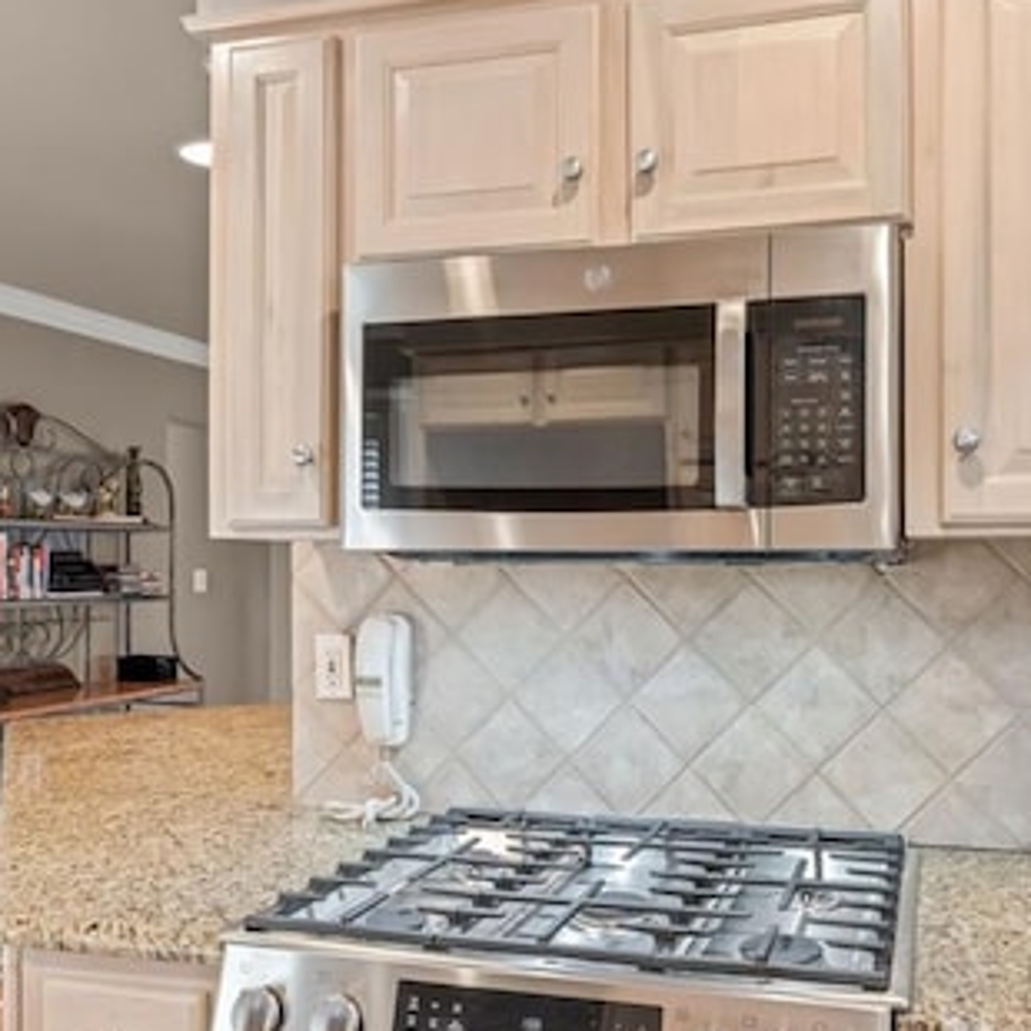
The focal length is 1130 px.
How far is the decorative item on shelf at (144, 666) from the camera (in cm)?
496.5
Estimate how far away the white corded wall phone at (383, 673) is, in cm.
191.5
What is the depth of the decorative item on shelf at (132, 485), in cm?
497.7
